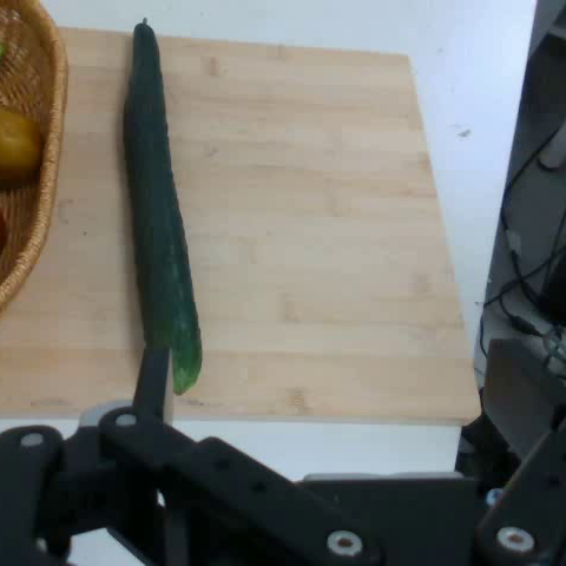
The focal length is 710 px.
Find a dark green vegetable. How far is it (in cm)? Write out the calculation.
Location: (164, 276)
Edges: (132, 211), (178, 204)
Size in pixels = sqrt((178 - 132)**2 + (211 - 204)**2) = 47 px
Physical size ~ 3.5 cm
Distance from the camera = focal length * physical size / size in pixels = 710 * 3.5 / 47 = 52.9 cm
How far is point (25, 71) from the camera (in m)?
0.58
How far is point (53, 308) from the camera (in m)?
0.51
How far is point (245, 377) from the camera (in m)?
0.50
